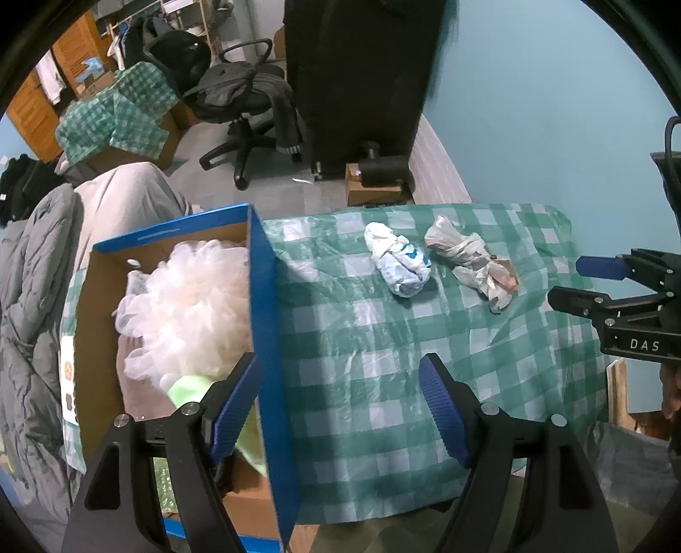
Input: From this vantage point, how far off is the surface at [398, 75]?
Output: 68.4 centimeters
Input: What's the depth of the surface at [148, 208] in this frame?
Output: 82.1 centimeters
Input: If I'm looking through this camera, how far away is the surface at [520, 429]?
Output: 6.1 centimeters
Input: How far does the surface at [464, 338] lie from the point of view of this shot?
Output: 28.2 centimeters
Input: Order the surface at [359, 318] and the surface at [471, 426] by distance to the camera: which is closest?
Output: The surface at [471, 426]
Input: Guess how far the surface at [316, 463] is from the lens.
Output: 23.5 centimeters
